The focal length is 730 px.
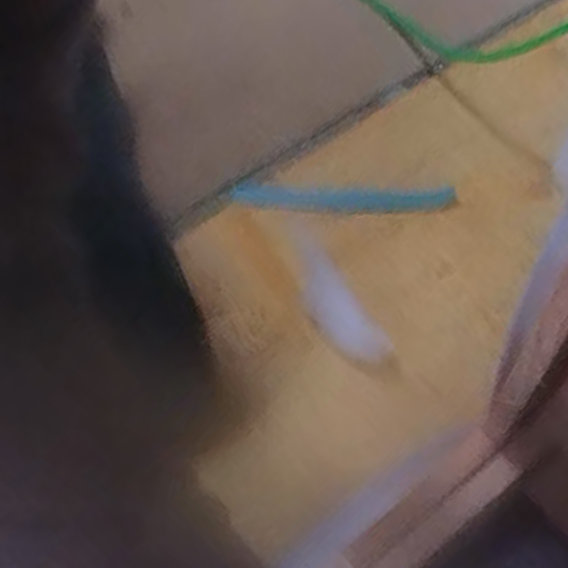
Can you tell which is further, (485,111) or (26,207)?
(485,111)

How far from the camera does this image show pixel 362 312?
68.8cm

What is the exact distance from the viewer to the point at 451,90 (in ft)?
2.707

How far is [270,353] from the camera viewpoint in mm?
683

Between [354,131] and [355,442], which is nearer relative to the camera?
[355,442]

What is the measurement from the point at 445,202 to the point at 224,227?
0.229m

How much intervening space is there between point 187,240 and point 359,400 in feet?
0.792

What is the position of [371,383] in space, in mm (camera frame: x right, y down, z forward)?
(79, 92, 657)

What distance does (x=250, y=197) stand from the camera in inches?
30.18

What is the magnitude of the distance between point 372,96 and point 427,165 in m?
0.112

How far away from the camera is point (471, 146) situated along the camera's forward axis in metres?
0.789

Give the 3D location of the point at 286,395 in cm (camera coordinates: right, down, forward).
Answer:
(0.3, 10.3, 65.9)

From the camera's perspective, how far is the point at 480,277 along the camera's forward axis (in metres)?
0.711

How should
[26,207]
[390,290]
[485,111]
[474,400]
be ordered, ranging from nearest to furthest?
[26,207] → [474,400] → [390,290] → [485,111]

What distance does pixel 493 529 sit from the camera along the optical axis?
0.574 metres

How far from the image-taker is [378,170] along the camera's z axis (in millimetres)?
791

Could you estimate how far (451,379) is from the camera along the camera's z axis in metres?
0.658

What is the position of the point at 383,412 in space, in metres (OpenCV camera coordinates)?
(0.089, 0.115, 0.640)

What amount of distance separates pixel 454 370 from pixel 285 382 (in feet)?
0.509

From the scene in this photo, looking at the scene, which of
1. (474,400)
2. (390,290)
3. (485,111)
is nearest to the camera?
(474,400)

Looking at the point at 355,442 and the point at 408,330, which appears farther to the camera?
the point at 408,330

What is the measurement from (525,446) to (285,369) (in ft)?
0.737

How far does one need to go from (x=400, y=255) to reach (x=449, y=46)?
252 mm
